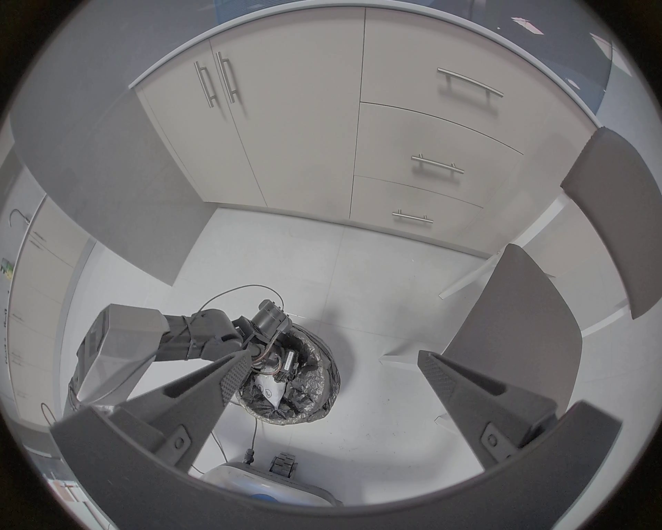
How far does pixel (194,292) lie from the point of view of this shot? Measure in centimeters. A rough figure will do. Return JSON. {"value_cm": 71}
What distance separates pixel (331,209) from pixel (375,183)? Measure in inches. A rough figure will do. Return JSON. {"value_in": 9}
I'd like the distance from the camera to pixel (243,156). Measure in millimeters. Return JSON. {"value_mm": 529}
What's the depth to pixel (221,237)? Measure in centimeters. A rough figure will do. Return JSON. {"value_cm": 84}
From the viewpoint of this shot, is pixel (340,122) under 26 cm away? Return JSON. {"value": false}
